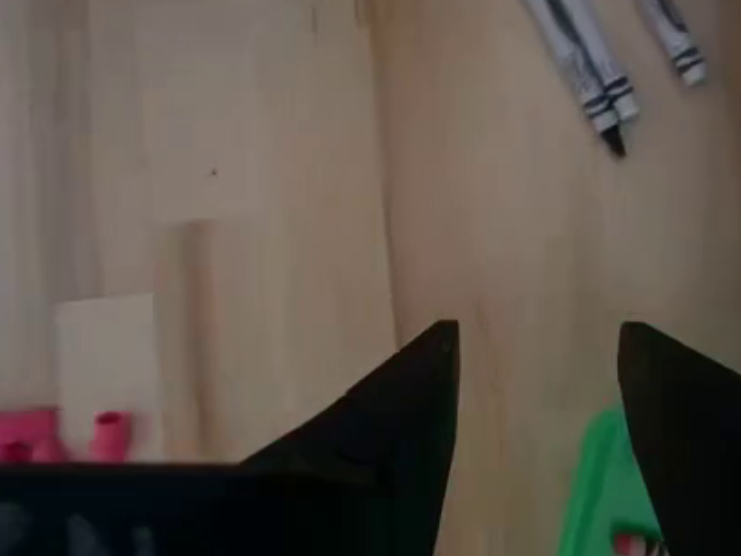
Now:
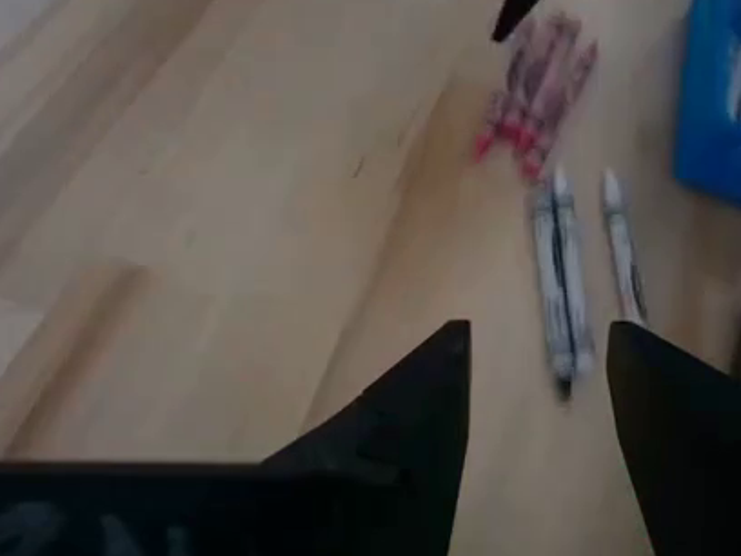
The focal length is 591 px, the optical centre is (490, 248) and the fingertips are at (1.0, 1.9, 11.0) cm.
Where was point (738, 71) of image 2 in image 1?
out of view
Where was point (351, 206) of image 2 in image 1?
[328, 66]
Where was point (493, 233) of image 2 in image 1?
[478, 12]
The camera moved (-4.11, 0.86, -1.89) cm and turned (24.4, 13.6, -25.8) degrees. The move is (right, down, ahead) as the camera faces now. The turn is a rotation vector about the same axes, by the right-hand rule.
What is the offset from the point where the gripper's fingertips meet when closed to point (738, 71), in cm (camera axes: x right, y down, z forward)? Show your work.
Match in image 1: out of view, so can't triangulate
Depth by eye ≈ 31.4 cm
Right of the camera ≈ 13.3 cm
Down from the camera ≈ -9.5 cm
Offset = (right, down, depth) − fingertips = (13.3, -9.5, 31.4) − (1.0, 1.9, 11.0) = (12.3, -11.4, 20.4) cm
Between the fingers? no
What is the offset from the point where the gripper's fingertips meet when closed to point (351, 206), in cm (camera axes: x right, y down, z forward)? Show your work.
Match in image 1: (328, 66)
Lens distortion: small
With the camera's turn undone = (328, 66) rotated by (-24.4, -13.6, 25.8) degrees = (227, 227)
Disparity in x = 227 − 351 = -124 px
Pixels from centre = 227 − 490 = -263 px
Depth = (focal length × move right − pixels from centre × move ahead) ÷ disparity = (591 × (-4.11) − (-263) × (-1.89)) ÷ (-124) = (-2429.01 − 497.07) ÷ (-124) = -2926.08 ÷ (-124) = 23.6 cm
Right of the camera = (x − centre x) × depth ÷ focal length = (351 − 490) × 23.6 ÷ 591 = -5.6 cm
Down from the camera = (y − centre y) × depth ÷ focal length = (206 − 248) × 23.6 ÷ 591 = -1.7 cm
Offset = (right, down, depth) − fingertips = (-5.6, -1.7, 23.6) − (1.0, 1.9, 11.0) = (-6.6, -3.6, 12.6) cm
Between the fingers? no
